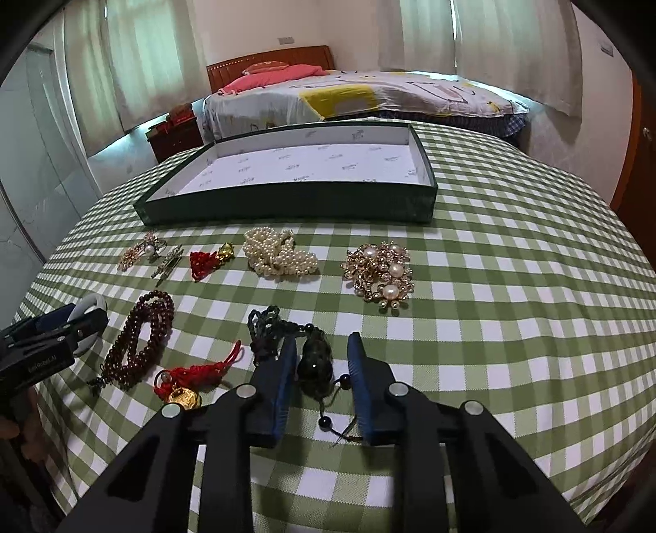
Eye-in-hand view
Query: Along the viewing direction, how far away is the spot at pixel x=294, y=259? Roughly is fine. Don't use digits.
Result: seventeen centimetres
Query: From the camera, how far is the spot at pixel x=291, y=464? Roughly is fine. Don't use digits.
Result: nine centimetres
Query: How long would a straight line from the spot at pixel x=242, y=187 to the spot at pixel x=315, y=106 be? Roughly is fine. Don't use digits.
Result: forty-seven centimetres
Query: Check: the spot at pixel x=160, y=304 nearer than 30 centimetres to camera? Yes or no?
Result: yes
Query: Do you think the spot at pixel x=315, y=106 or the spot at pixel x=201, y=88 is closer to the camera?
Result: the spot at pixel x=315, y=106
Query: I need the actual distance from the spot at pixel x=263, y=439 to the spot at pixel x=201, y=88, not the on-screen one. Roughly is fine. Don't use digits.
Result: two hundred sixty-two centimetres
